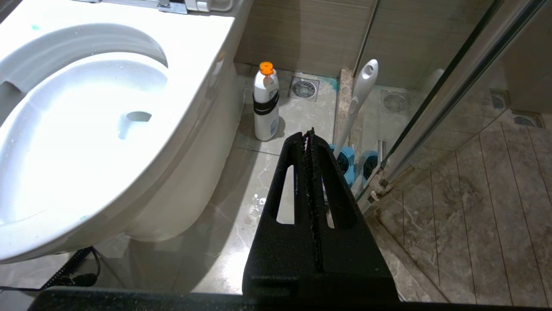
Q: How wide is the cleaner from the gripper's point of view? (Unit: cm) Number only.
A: 7
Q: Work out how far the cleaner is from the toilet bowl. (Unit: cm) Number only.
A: 40
